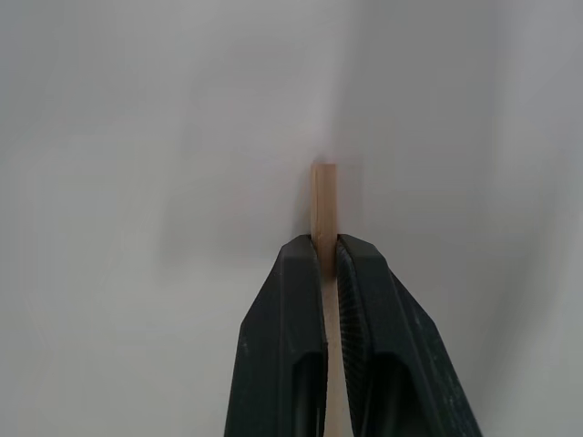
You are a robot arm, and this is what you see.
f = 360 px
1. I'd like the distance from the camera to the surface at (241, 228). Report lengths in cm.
Depth: 10 centimeters.
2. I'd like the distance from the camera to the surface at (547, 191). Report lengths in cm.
Estimated at 11 centimeters.
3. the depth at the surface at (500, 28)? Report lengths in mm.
Around 101 millimeters.
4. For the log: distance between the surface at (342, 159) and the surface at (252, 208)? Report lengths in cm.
It comes to 3 centimeters.
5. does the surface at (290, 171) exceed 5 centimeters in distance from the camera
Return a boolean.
true
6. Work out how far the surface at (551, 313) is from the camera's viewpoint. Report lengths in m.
I'd say 0.12 meters.
